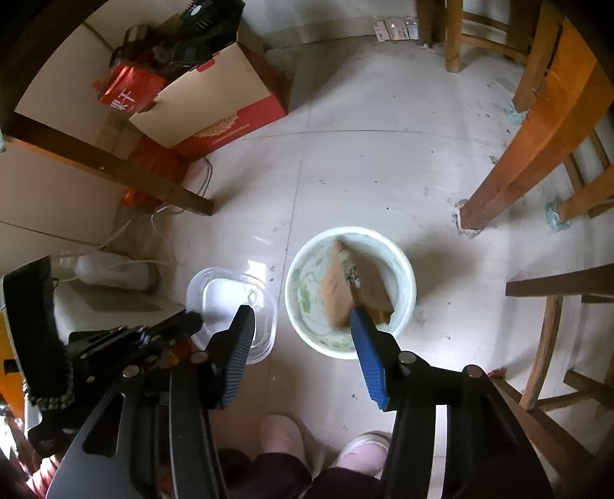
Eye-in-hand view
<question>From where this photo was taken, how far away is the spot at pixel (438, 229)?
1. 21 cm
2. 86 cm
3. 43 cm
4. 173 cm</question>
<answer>3.</answer>
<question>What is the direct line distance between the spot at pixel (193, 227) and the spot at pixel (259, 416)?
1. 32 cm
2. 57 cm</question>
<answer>2.</answer>
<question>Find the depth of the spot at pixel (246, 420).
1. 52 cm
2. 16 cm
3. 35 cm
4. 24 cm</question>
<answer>1.</answer>
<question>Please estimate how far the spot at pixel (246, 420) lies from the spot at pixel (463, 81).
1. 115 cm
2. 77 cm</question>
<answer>1.</answer>
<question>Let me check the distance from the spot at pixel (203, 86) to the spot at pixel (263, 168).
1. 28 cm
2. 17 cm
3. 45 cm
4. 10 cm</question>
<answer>1.</answer>
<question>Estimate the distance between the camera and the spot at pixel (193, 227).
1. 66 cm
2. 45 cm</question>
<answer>1.</answer>
